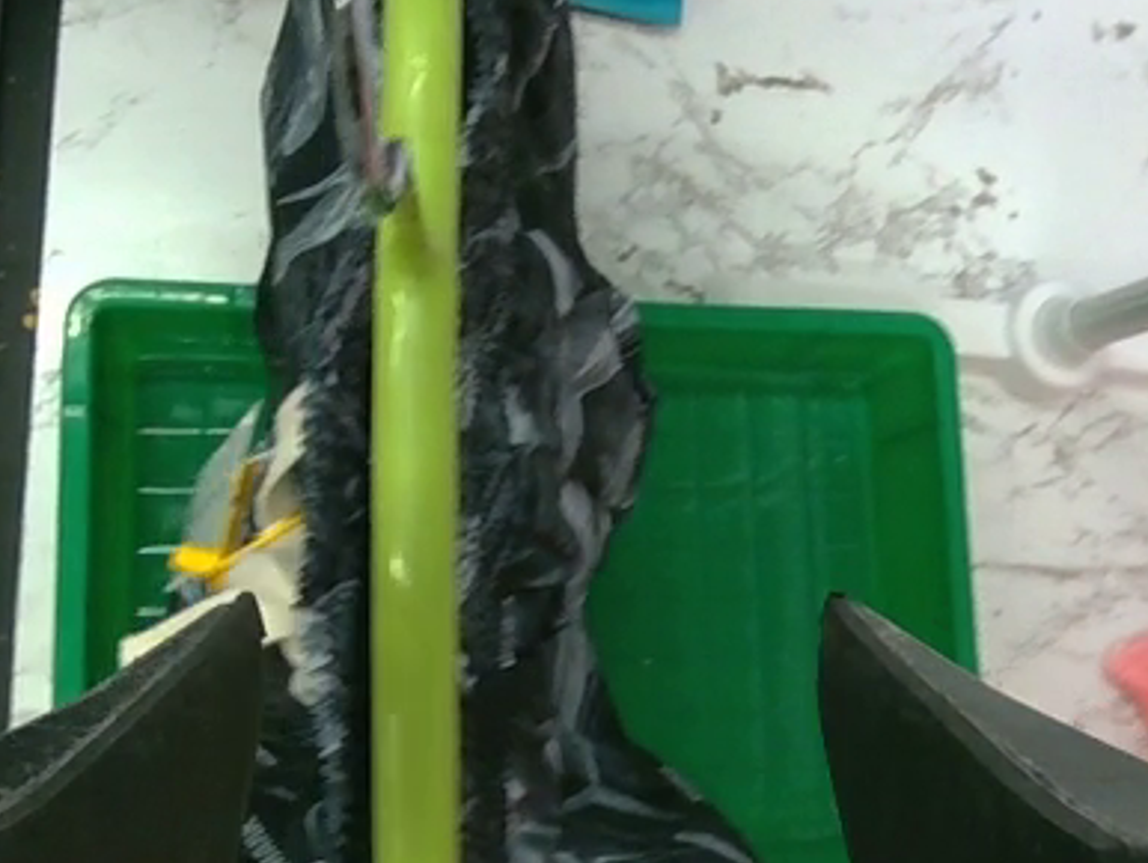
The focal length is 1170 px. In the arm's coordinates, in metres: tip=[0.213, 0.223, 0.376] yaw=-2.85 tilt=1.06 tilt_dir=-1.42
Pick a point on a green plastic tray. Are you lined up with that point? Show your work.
Green plastic tray: at (804, 477)
Going straight down, the gripper lands at: (335, 671)
Error right in the image ≈ 0.218 m
Error up in the image ≈ 0.091 m
Image right, in the arm's axes = (cos(yaw), sin(yaw)) = (cos(-2.85), sin(-2.85)) = (-0.958, -0.287)
Image up, in the arm's axes = (-sin(yaw), cos(yaw)) = (0.287, -0.958)
Move = error right * image right + error up * image up = 0.218 * (-0.958, -0.287) + 0.091 * (0.287, -0.958) = (-0.183, -0.150) m
New position = tip + move = (0.213, 0.223) + (-0.183, -0.150) = (0.030, 0.073) m
Distance to move = sqrt((-0.183)^2 + (-0.150)^2) = 0.237 m
Lined up (within 0.02 m)? 0.237 >= 0.02, so no
